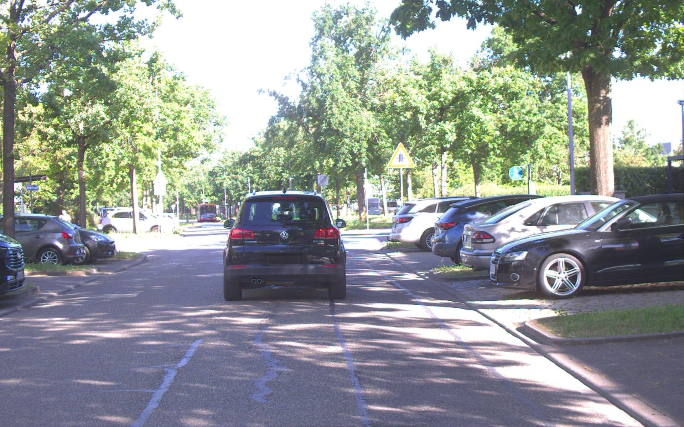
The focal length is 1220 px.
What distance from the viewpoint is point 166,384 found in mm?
10255

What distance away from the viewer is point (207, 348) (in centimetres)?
1245

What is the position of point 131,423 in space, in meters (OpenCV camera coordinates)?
(-1.45, 1.49, 8.49)

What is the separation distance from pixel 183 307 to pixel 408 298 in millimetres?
3435

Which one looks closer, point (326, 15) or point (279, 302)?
point (279, 302)

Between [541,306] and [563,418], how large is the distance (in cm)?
801

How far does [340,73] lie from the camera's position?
62.4 m

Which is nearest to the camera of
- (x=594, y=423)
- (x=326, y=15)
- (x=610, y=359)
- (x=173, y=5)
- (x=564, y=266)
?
(x=594, y=423)

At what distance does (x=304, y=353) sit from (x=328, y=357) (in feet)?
1.42

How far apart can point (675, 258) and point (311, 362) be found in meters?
7.51

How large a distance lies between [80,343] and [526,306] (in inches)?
243

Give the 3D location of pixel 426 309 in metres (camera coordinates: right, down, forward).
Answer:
(1.20, 1.38, 16.93)

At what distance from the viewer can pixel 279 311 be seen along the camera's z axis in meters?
16.7

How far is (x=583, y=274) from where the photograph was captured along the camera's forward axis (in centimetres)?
1700

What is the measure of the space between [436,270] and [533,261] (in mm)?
8230

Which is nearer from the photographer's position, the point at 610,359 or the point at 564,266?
the point at 610,359

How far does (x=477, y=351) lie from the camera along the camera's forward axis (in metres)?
12.2

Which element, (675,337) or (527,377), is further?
(675,337)

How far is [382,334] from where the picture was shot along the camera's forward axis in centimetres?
1373

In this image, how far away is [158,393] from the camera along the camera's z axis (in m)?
9.76

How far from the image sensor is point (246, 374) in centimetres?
1066

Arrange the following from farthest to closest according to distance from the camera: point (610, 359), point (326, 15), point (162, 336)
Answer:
point (326, 15)
point (162, 336)
point (610, 359)

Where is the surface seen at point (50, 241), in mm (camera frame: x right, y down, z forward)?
(-7335, 812, 30999)
